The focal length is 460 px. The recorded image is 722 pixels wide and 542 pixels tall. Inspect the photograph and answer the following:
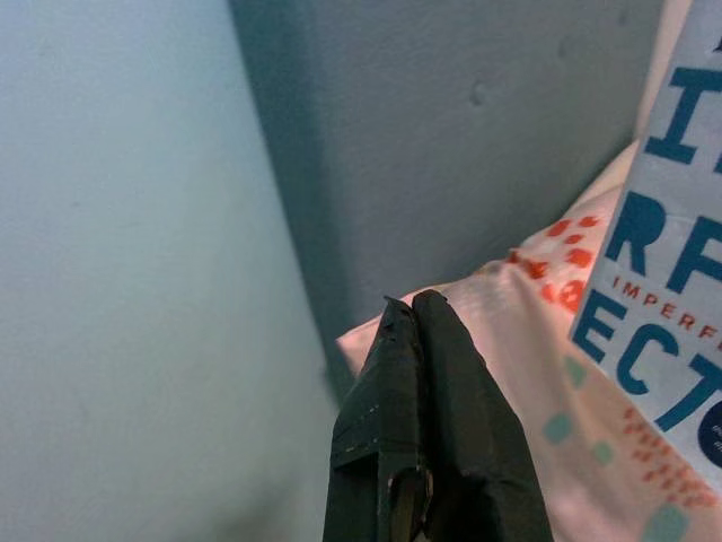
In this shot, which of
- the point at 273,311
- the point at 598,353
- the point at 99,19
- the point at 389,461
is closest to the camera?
the point at 389,461

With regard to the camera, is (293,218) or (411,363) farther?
(293,218)

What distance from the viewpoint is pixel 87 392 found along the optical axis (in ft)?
1.288

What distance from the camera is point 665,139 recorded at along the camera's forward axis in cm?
20.9

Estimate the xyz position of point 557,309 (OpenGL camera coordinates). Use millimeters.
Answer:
(170, -36, -405)

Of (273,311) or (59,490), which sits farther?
(273,311)

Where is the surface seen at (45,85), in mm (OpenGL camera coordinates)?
(-211, 121, -303)

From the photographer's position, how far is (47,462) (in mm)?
387

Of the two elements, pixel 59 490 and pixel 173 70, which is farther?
pixel 59 490

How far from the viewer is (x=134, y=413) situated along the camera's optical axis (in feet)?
1.420

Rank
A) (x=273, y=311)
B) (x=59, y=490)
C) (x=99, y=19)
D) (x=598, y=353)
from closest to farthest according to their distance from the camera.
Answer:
1. (x=598, y=353)
2. (x=99, y=19)
3. (x=59, y=490)
4. (x=273, y=311)

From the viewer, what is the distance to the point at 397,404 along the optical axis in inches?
2.78

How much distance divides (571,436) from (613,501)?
4.9 centimetres

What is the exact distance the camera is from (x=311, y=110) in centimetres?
37.1

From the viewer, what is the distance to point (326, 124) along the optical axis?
382mm

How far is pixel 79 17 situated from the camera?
30.4cm

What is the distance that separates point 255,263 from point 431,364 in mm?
412

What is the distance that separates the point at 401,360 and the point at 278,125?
1.173ft

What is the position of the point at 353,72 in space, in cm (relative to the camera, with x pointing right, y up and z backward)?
(-0.9, 16.2, -38.1)

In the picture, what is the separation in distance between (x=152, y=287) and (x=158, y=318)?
32 mm

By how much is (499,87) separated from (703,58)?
1.205 ft

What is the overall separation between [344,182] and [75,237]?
0.220 metres

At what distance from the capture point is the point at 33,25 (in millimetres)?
289
